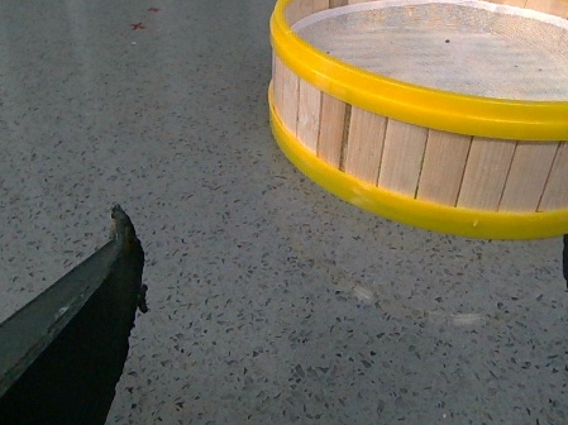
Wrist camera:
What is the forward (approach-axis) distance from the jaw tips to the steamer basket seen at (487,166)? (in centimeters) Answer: 9.6 cm
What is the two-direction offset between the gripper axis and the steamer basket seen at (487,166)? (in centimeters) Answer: right by 6.6 cm, down by 4.2 cm
